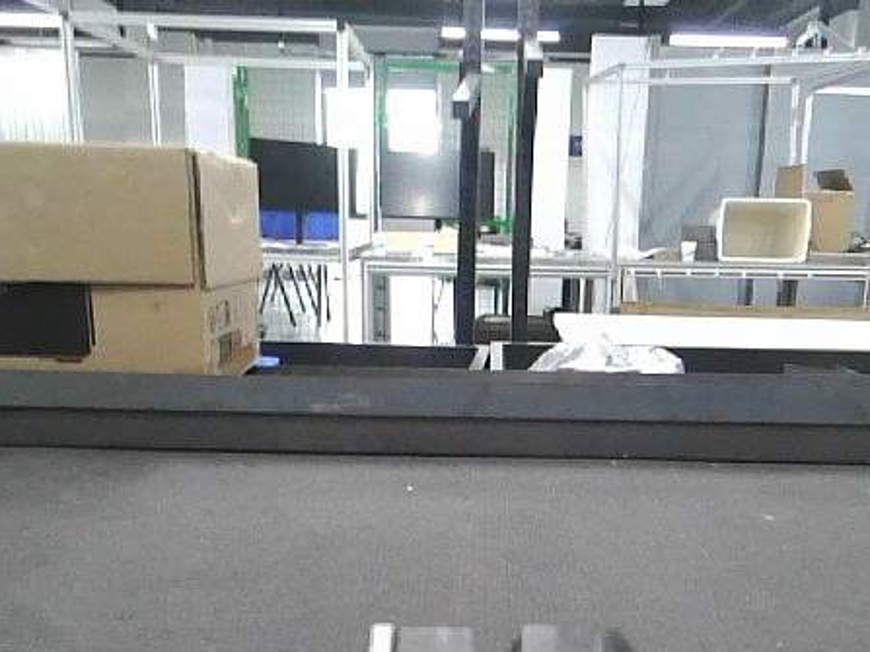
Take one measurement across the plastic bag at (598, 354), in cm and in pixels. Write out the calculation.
Physical size ≈ 24.2 cm
Edges: (544, 353), (676, 357)
Size in pixels = √((676 − 544)² + (357 − 353)²) = 132 px
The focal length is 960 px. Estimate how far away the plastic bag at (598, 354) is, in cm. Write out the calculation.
Depth = focal length × physical size / size in pixels = 960 × 24.2 / 132 = 176.0 cm
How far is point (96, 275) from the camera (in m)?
0.938
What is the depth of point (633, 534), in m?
0.730
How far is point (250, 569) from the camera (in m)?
0.655
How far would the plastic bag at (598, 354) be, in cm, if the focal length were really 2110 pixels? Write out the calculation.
Depth = focal length × physical size / size in pixels = 2110 × 24.2 / 132 = 386.8 cm
